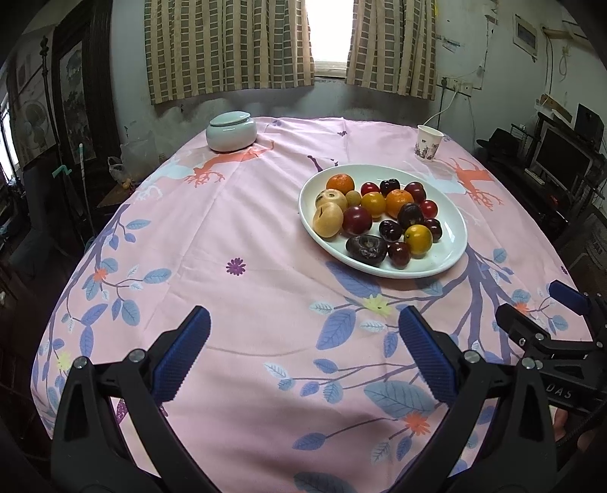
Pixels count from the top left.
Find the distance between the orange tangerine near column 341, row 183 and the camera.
34.7 cm
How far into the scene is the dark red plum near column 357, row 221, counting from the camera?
28.6 cm
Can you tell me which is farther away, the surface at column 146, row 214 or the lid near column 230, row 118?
The lid near column 230, row 118
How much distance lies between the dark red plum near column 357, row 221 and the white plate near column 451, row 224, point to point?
16.7 cm
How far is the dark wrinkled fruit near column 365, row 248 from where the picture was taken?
25.8 cm
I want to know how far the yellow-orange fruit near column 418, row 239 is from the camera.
26.1 cm
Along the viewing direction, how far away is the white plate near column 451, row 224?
31.4 cm
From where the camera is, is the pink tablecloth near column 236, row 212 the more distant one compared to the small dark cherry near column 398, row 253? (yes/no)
Yes
